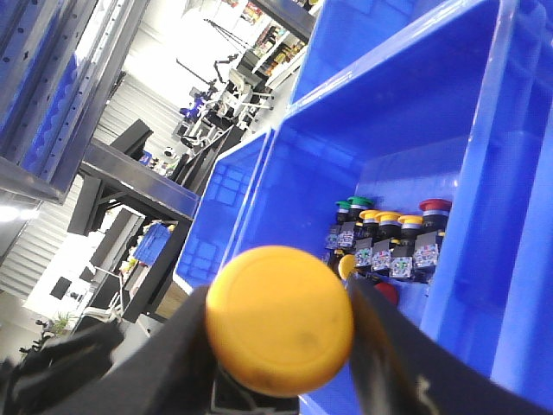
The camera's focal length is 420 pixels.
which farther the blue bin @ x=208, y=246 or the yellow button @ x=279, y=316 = The blue bin
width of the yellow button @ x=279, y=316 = 3.4 cm
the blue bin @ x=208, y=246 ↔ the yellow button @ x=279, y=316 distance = 99.9 cm
